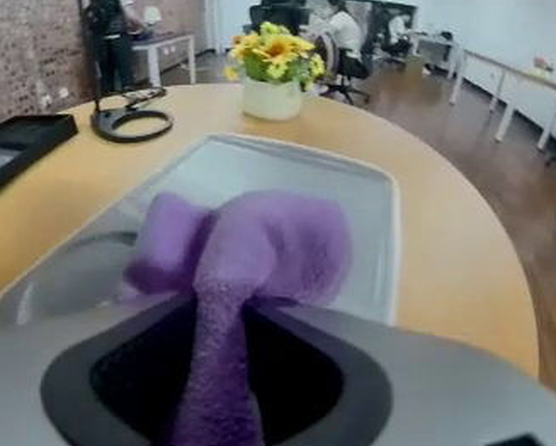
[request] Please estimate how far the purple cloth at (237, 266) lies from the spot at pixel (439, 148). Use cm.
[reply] 256.5 centimeters
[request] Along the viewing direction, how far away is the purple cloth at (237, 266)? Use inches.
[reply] Roughly 4.0 inches from the viewpoint.
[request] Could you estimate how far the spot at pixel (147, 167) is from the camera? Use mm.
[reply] Roughly 331 millimeters.
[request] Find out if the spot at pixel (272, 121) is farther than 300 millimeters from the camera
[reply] Yes
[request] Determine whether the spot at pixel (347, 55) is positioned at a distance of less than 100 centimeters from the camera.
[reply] No
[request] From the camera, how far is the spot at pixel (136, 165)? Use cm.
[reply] The depth is 33.0 centimeters.
